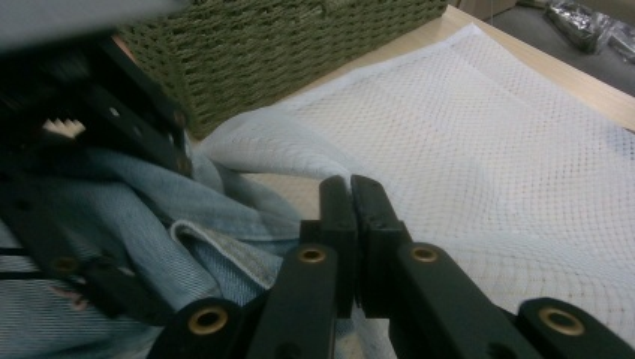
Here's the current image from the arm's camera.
Measured in 3D, the distance from point (x=412, y=75) to point (x=51, y=90) is 31.5 cm.
The distance from point (x=279, y=100) to point (x=235, y=54) is 7.3 cm.
The estimated distance from point (x=119, y=244) to point (x=110, y=135) is 4.1 cm.
The camera sees point (x=412, y=75) at a depth of 34.9 cm.
Seen from the camera, point (x=448, y=269) lies at a depth of 6.6 cm.
When point (x=119, y=244) and point (x=279, y=100) are compared by distance to the camera, the closer is point (x=119, y=244).
